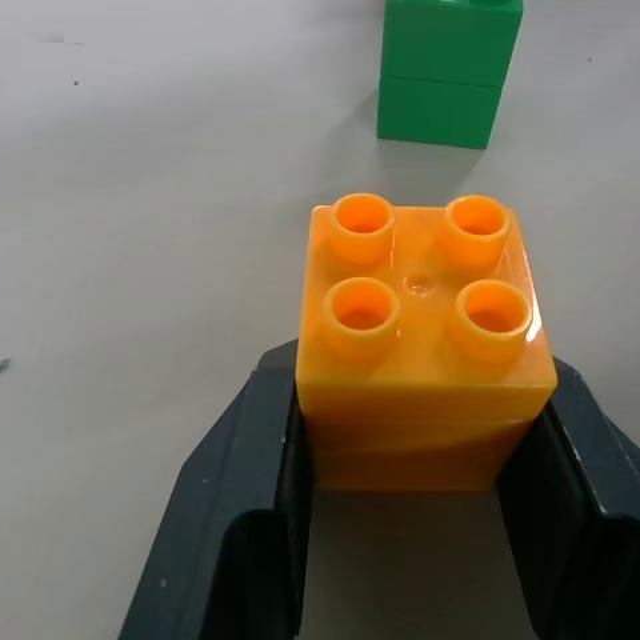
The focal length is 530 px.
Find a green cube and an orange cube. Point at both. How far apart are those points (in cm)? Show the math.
Green cube: pixel (450, 68), depth ≈ 12.9 cm
Orange cube: pixel (423, 335), depth ≈ 6.9 cm
Gap across the image ≈ 6.6 cm
Depth gap = 12.9 - 6.9 = 6.0 cm
Straight-line distance = √(gap across the image² + depth gap²) = √(6.6² + 6.0²) = 8.9 cm
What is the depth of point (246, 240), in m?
0.124
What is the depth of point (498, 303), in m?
0.070
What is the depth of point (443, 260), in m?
0.078
